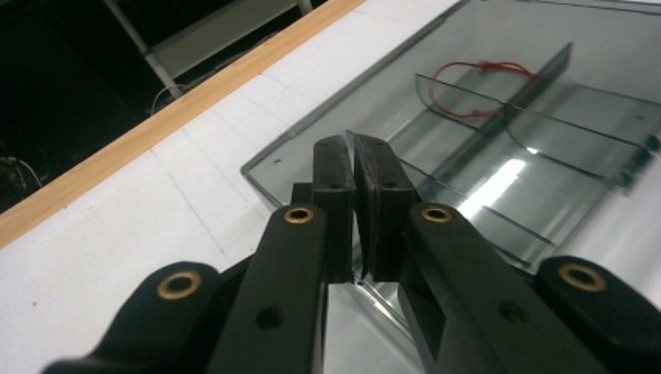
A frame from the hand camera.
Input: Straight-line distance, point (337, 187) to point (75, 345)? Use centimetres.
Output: 19.4 cm
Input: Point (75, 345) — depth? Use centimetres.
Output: 18.6 cm
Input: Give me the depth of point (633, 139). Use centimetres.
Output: 16.6 cm
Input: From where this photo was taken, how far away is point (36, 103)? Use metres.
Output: 1.324 m
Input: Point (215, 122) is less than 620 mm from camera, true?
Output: Yes
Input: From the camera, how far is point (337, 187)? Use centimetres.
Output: 8.7 cm
